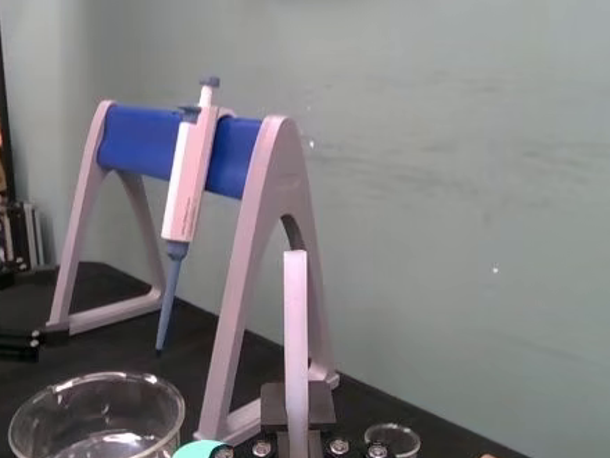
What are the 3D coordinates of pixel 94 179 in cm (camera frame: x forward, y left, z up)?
(60.7, 24.1, 5.6)

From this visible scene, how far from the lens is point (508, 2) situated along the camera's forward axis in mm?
653

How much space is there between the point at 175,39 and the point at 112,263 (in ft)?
2.10

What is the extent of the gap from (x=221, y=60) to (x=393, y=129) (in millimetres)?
379

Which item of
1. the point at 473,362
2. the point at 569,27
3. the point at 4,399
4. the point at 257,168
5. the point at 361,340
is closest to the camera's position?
the point at 257,168

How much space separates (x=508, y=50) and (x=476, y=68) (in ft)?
0.14

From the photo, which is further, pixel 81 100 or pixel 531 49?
pixel 81 100

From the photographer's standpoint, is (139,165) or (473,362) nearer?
(139,165)

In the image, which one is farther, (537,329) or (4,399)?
(537,329)

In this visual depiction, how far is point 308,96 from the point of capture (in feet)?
2.85

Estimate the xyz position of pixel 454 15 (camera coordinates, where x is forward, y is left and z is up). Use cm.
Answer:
(69.6, -18.9, 27.1)

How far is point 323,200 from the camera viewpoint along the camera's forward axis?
2.929 feet

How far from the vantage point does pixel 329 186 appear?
0.88m

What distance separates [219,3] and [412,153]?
46.3 cm

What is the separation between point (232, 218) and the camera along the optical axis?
1.03m

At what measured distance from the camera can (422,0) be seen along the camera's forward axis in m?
0.72

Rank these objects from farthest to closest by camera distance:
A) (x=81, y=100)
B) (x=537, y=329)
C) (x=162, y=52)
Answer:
(x=81, y=100) → (x=162, y=52) → (x=537, y=329)

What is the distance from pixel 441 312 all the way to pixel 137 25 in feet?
2.78

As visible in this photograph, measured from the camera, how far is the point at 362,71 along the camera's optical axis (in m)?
0.80

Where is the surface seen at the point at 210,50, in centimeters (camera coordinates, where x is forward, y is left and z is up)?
(99.5, 17.7, 33.3)

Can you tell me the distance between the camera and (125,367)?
57.1cm

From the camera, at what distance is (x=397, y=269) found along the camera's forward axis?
0.83 meters

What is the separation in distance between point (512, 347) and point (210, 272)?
1.957 feet
